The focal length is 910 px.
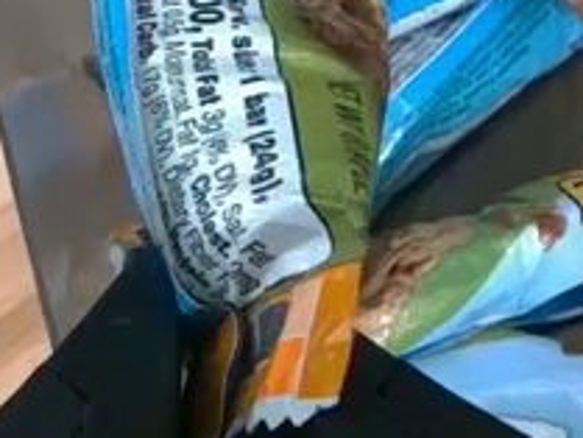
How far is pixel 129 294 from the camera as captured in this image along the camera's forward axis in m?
0.090

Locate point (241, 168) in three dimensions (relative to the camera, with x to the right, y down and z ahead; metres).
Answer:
(-0.005, -0.004, 0.079)

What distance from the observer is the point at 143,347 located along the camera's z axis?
0.078m

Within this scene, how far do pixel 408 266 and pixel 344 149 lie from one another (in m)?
0.095

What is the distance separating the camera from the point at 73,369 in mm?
73

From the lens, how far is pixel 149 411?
6.7 centimetres

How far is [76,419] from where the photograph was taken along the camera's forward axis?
0.065 metres

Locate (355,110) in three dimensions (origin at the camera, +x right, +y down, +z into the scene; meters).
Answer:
(0.005, -0.010, 0.082)

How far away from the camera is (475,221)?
18.2 cm

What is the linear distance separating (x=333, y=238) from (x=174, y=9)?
0.024m

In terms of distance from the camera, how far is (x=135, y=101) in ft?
0.269

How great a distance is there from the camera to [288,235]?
7.9 centimetres

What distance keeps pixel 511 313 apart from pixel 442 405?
12.1 centimetres

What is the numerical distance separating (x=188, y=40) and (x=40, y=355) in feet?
0.574

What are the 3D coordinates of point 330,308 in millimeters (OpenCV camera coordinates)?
(3, 7, 79)

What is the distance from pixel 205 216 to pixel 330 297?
0.50 inches

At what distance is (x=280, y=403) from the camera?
0.076 meters
